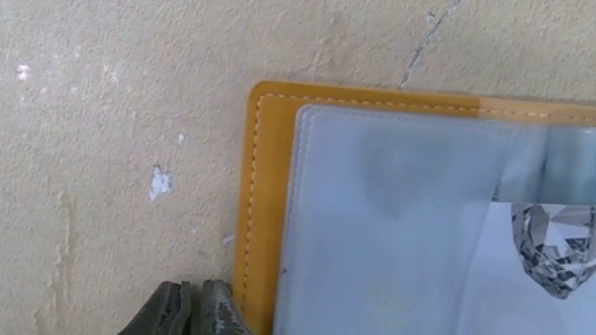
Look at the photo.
**My fingers vs the card at pixel (593,305): how far apart, left to right?**
right 0.096 m

**From this vantage point, how far off is the card at pixel (593,305)?**
~0.138 m

